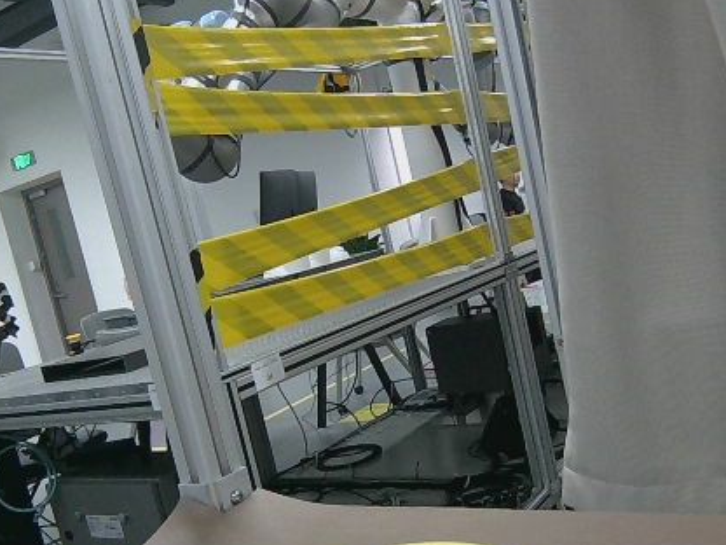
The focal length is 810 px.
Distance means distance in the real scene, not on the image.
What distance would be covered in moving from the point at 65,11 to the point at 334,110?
1347mm

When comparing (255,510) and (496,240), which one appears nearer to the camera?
(255,510)

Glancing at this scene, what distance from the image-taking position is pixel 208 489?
0.511m

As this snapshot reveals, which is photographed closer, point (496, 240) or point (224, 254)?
point (224, 254)

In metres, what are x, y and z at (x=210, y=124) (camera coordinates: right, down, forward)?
(-0.275, -0.266, 1.499)

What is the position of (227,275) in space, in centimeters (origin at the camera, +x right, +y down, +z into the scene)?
(-24.5, 0.6, 148.6)

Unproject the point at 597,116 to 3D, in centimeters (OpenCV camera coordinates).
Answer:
(27.1, -18.0, 93.7)

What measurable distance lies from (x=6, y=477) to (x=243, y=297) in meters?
1.210

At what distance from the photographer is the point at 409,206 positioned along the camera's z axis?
2.041 m

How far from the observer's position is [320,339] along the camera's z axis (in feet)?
5.289

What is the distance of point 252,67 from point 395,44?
1.896 ft

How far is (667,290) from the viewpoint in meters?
0.938

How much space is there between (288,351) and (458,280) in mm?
724

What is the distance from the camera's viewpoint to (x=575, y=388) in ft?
3.251

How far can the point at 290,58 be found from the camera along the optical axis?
5.632ft

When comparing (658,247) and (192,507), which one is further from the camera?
(658,247)

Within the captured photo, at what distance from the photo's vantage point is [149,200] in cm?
50.7

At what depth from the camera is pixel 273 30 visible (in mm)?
1684

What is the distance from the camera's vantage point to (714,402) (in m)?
0.921

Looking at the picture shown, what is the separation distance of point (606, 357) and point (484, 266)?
134.6 cm

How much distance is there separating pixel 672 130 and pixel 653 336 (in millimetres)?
239

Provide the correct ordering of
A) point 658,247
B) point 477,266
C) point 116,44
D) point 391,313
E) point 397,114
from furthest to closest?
1. point 477,266
2. point 397,114
3. point 391,313
4. point 658,247
5. point 116,44

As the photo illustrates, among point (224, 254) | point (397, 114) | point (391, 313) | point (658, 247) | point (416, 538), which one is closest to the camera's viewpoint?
point (416, 538)
